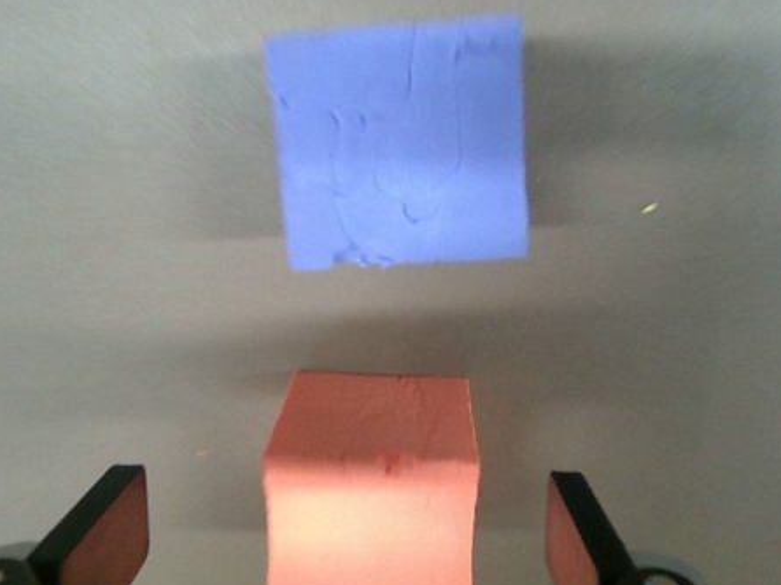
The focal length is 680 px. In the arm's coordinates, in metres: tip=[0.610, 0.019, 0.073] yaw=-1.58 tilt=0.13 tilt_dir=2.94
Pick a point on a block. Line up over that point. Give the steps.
Block: pixel (372, 456)
Where the gripper would land: (359, 430)
Error right in the image ≈ 0.004 m
Error up in the image ≈ -0.003 m
Image right, in the arm's axes = (cos(yaw), sin(yaw)) = (cos(-1.58), sin(-1.58)) = (-0.009, -1.000)
Image up, in the arm's axes = (-sin(yaw), cos(yaw)) = (1.000, -0.009)
Move = error right × image right + error up × image up = 0.004 × (-0.009, -1.000) + (-0.003) × (1.000, -0.009) = (-0.003, -0.004) m
Target = tip + move = (0.610, 0.019) + (-0.003, -0.004) = (0.607, 0.015) m
Length of the move = √((-0.003)² + (-0.004)²) = 0.005 m
Lined up already (within 0.02 m)? 0.005 < 0.02, so yes
